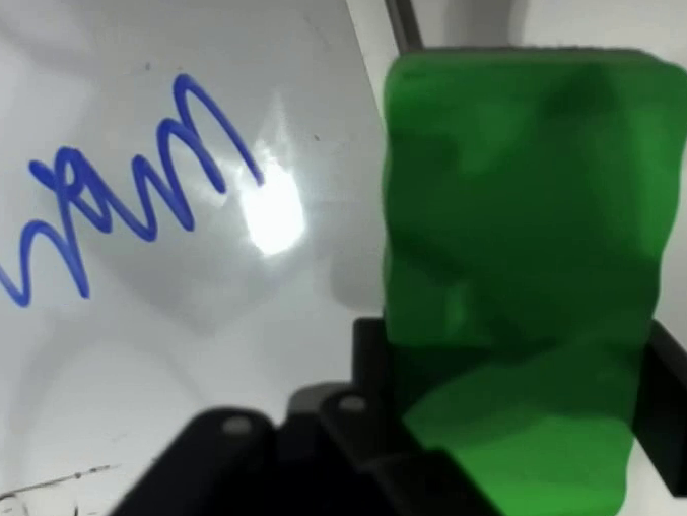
the eraser seen at (533, 207) distance from viewpoint - 137 millimeters
the blue scribble seen at (76, 183) depth - 253 millimeters
depth to the spot at pixel (109, 333) - 274 millimeters
the spot at pixel (526, 218) depth - 138 millimeters
